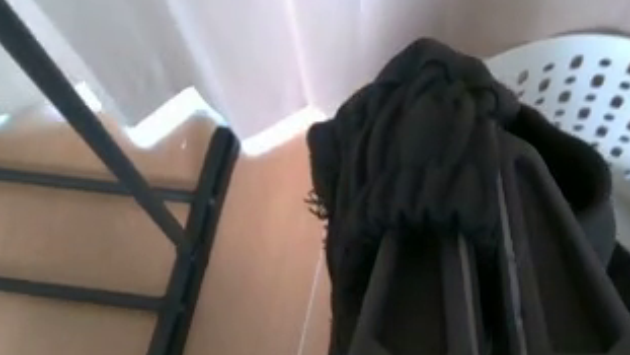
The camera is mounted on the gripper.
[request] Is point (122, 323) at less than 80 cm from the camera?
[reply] no
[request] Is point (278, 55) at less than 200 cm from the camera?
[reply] yes
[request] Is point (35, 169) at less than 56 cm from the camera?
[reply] no
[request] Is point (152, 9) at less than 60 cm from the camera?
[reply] no
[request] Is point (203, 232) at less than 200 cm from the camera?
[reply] yes
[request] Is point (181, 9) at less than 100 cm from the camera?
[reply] yes
